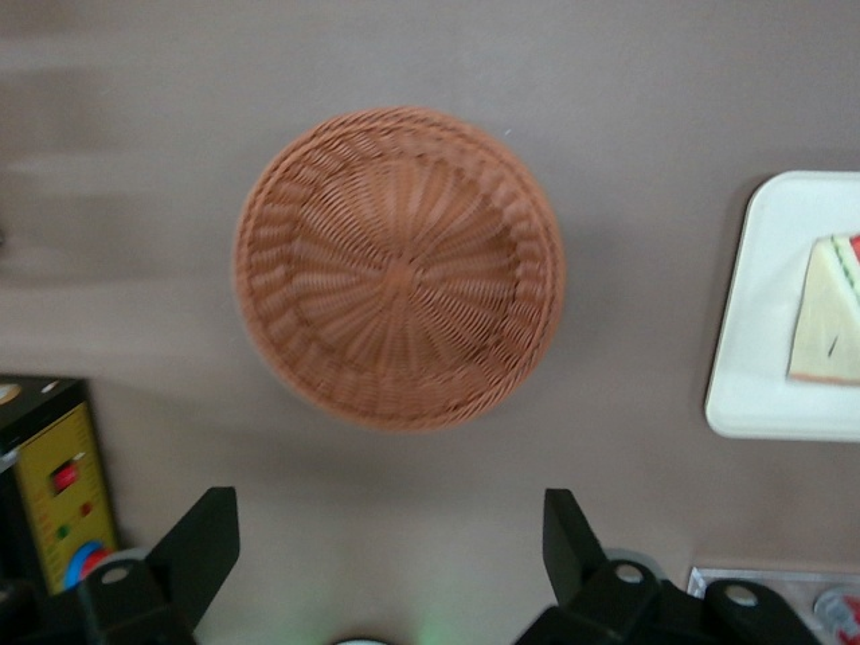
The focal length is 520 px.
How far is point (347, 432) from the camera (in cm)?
58.1
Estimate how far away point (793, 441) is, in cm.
55.8
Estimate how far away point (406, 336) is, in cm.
52.9
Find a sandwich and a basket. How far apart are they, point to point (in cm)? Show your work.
Sandwich: at (825, 316), depth ~ 50.7 cm
Basket: at (401, 269), depth ~ 50.6 cm
Gap across the image ~ 41.8 cm
Depth gap = 50.7 - 50.6 = 0.1 cm
Distance = sqrt(gap across the image**2 + depth gap**2) = sqrt(41.8**2 + 0.1**2) = 41.8 cm
